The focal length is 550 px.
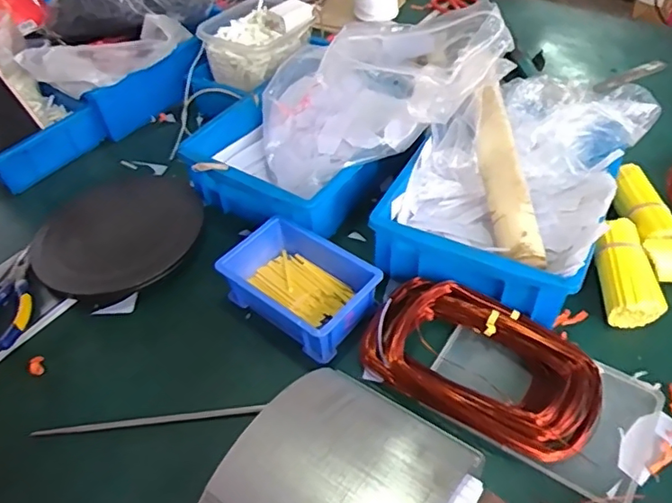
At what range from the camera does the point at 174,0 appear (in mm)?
769

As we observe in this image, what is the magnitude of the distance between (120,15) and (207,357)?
0.526m

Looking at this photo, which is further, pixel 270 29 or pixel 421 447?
pixel 270 29

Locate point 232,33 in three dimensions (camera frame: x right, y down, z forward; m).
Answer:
(-0.148, -0.312, 0.784)

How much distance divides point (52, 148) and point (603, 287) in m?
0.702

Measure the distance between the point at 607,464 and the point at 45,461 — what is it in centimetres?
47.5

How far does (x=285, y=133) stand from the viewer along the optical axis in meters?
0.676

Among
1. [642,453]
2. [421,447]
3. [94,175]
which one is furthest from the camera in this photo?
[94,175]

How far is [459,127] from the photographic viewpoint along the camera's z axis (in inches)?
23.89

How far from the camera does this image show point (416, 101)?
0.609 metres

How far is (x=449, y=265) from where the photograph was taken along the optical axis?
53.2cm

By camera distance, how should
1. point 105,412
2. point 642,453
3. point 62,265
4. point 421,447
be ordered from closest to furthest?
point 421,447 < point 642,453 < point 105,412 < point 62,265

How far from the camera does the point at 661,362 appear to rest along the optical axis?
0.507 meters

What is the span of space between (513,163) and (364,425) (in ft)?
1.201

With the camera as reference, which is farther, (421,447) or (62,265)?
(62,265)

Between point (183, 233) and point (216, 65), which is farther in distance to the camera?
point (216, 65)

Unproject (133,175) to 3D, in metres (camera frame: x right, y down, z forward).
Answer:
(-0.276, -0.104, 0.747)

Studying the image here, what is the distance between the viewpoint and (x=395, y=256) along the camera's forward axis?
1.830ft

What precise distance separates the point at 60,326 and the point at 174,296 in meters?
0.121

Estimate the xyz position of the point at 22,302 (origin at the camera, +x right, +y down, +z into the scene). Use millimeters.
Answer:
(-327, 53, 571)

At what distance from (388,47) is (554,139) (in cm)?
27.3

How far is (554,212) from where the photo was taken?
53.3cm

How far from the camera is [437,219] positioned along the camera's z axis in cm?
58.8
